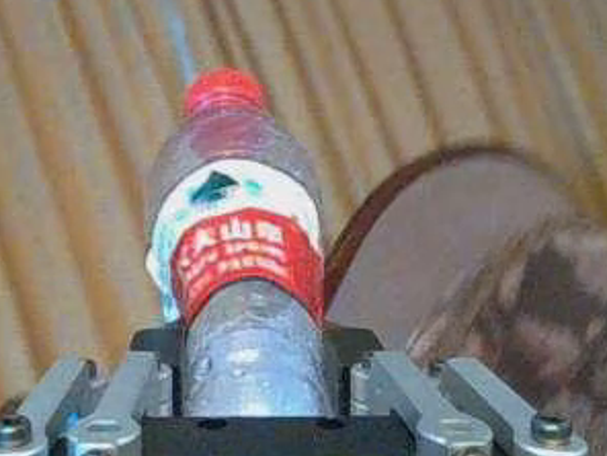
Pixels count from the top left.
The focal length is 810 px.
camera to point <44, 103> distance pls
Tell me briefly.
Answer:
About 2.11 metres from the camera.
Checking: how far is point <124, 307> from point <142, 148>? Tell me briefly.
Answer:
About 0.43 metres, straight-line.
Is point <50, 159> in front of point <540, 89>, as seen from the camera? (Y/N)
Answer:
Y
